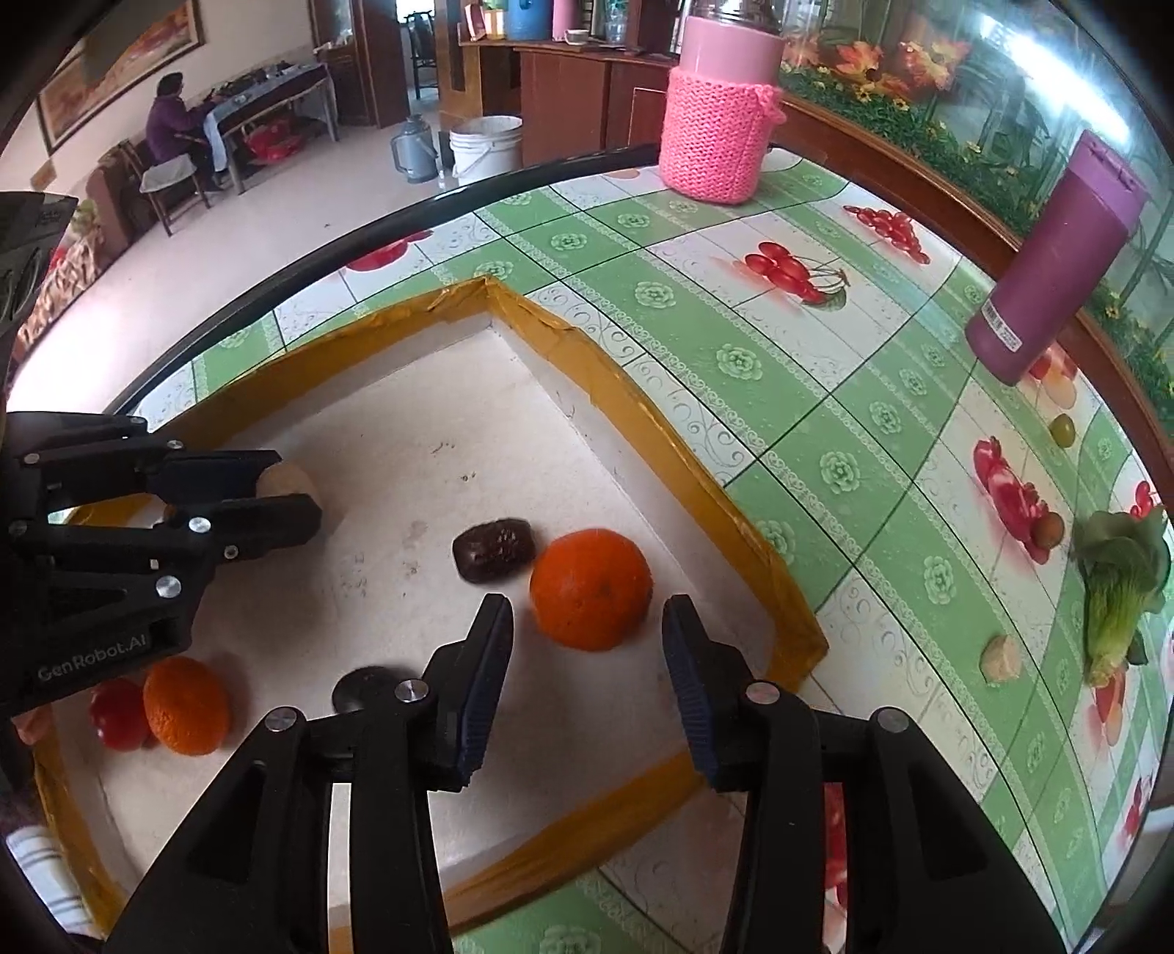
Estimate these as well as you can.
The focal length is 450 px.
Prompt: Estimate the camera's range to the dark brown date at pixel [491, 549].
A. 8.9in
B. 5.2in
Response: B

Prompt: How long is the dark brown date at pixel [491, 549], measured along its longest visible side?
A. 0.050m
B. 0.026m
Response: B

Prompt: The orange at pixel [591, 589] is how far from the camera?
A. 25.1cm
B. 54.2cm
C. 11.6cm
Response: C

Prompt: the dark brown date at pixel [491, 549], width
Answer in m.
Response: 0.019m.

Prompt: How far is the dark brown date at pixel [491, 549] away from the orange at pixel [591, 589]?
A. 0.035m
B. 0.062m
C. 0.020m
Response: A

